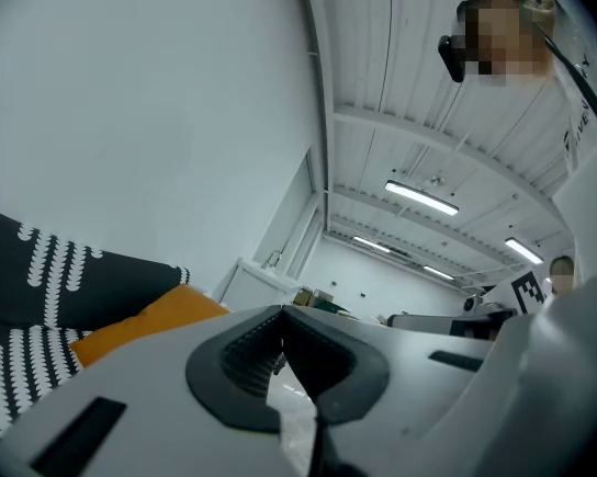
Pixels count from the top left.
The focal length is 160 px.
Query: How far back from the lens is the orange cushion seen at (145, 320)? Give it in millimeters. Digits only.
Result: 349
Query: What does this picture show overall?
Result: It shows a tilted, low view past the gripper's dark fingers into a white room with a beamed ceiling and strip lights, with patterned fabric and an orange cushion on the left and a person partly in view at the top right.
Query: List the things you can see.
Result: I can see an orange cushion, black-and-white patterned fabric, ceiling lights, white walls, a black-and-white marker and part of a person.
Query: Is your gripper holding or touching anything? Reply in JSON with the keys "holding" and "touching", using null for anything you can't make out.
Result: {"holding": null, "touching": null}
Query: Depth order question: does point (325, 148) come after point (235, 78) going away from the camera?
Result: yep
